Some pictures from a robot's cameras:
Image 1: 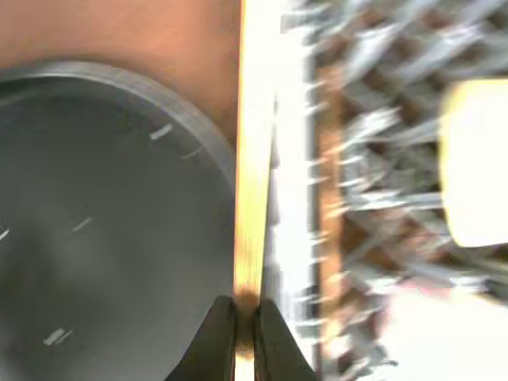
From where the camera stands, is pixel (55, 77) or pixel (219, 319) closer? pixel (219, 319)
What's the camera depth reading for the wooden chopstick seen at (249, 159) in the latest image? 7.6 cm
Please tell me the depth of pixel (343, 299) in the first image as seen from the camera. 29.4 cm
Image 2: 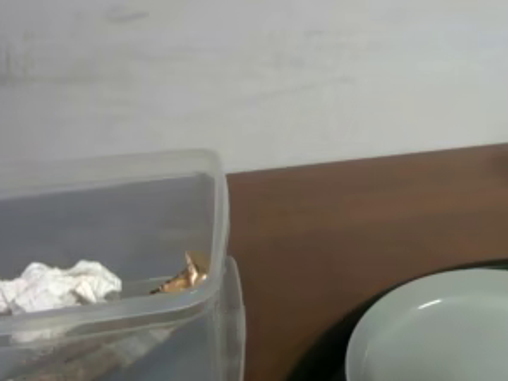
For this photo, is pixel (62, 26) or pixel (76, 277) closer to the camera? pixel (76, 277)
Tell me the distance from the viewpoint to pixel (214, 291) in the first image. 30.1 cm
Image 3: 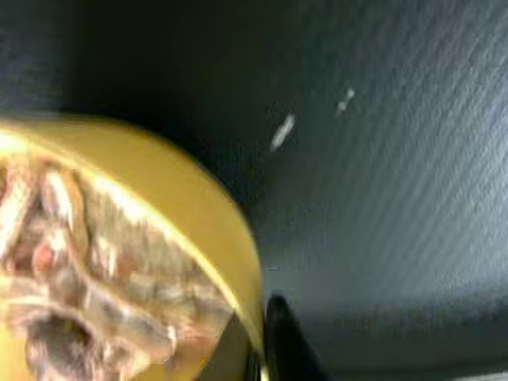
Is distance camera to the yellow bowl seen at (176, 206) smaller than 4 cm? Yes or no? no
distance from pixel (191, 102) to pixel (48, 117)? 5.2 cm
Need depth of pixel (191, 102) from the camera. 11.2 cm
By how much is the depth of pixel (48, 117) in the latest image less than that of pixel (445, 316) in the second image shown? 23.6 cm
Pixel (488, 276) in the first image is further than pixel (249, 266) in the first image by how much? 20.8 cm
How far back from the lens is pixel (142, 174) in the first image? 30.3 cm
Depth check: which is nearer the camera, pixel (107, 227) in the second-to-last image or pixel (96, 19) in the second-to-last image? pixel (107, 227) in the second-to-last image
